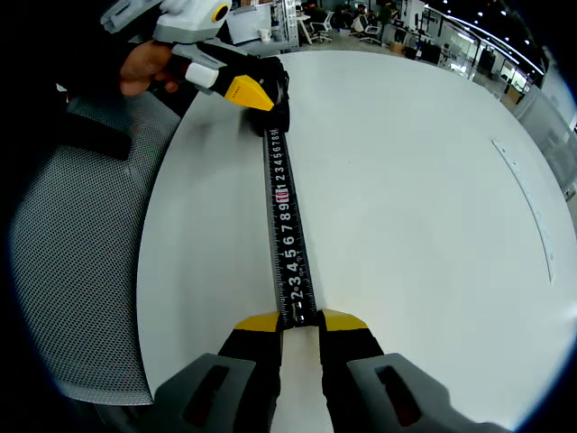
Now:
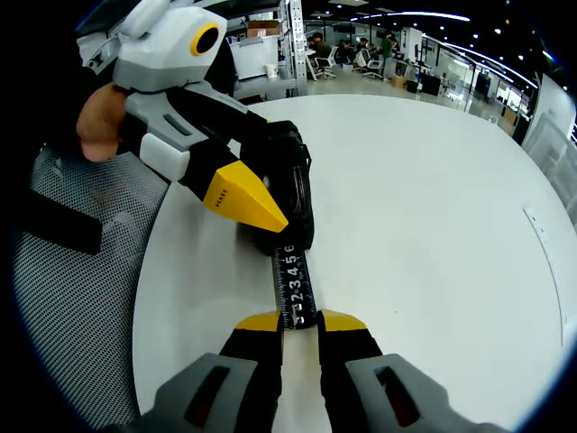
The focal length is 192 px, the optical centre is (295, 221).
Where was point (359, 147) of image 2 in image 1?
[332, 82]
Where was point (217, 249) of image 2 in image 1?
[222, 141]
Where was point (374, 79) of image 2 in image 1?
[372, 44]
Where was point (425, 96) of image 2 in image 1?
[424, 64]
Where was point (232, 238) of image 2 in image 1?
[233, 134]
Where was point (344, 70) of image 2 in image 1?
[341, 35]
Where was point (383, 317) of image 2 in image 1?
[341, 168]
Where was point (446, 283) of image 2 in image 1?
[397, 157]
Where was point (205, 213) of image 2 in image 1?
[213, 125]
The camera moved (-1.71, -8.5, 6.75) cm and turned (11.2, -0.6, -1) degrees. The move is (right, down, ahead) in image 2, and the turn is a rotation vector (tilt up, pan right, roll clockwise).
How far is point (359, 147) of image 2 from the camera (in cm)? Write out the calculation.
In image 1: (332, 82)
Lens distortion: too large to triangulate
Depth by eye ≈ 24.2 cm
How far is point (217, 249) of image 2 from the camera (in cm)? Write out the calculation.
In image 1: (222, 141)
Lens distortion: too large to triangulate
Depth by eye ≈ 16.4 cm
